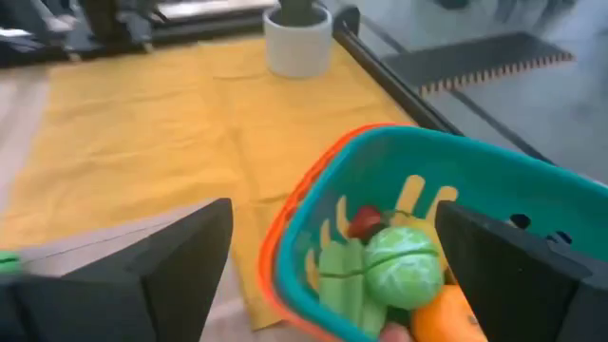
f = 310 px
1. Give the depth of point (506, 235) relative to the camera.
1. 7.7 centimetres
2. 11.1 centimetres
1
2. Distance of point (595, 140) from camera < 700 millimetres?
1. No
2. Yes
1
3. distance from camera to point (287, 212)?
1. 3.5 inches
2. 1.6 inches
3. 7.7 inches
3
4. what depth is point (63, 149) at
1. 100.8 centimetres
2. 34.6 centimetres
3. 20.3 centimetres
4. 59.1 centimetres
2
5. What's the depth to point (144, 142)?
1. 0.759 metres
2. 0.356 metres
2
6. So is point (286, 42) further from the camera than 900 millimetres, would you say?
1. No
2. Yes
1
